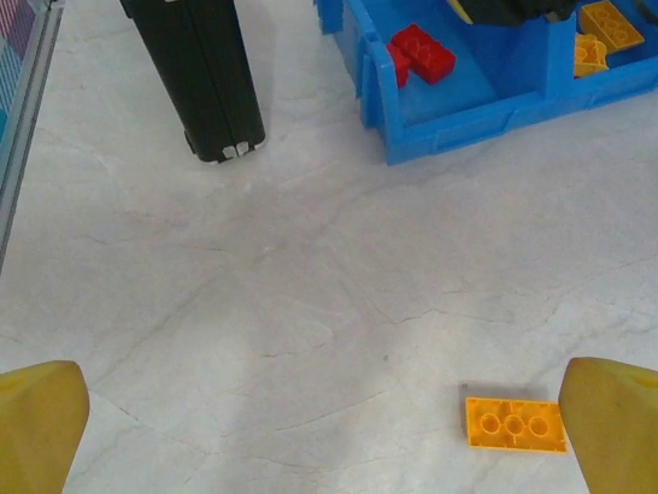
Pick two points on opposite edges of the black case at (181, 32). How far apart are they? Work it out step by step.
Real size: about 6.1 cm
Endpoints: (144, 42), (237, 19)
Size in the image = sqrt((237 - 144)^2 + (42 - 19)^2) = 96 px
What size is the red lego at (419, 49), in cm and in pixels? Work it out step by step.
Real size: about 6.6 cm
Endpoints: (400, 32), (447, 74)
Size in the image = sqrt((447 - 400)^2 + (74 - 32)^2) = 63 px
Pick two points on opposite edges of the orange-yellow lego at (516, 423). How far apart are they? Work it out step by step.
Real size: about 3.1 cm
Endpoints: (515, 449), (518, 400)
Size in the image = sqrt((518 - 515)^2 + (449 - 400)^2) = 49 px
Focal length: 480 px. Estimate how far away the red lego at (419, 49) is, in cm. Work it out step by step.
Distance = focal length * real size / size in the image = 480 * 6.6 / 63 = 50.3 cm
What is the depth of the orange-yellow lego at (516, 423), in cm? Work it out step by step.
Distance = focal length * real size / size in the image = 480 * 3.1 / 49 = 30.4 cm
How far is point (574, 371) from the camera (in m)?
0.09
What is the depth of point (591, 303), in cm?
37.3
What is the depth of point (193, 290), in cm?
39.5
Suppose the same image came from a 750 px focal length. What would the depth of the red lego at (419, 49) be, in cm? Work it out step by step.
Distance = focal length * real size / size in the image = 750 * 6.6 / 63 = 78.6 cm
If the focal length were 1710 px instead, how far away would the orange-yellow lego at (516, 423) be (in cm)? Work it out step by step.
Distance = focal length * real size / size in the image = 1710 * 3.1 / 49 = 108.2 cm
